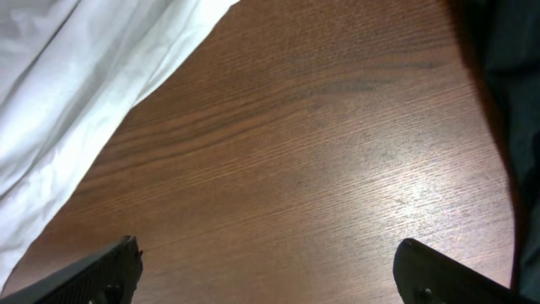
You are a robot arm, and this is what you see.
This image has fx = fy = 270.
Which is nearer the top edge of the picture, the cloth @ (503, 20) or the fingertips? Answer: the cloth @ (503, 20)
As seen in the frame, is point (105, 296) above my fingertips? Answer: no
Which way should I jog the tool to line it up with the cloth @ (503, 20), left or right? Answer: right
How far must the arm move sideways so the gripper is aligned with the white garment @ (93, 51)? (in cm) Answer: 12.6 centimeters left
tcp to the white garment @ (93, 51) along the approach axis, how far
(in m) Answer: ~0.134 meters
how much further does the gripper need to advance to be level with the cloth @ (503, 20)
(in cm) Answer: ~13.2 centimeters
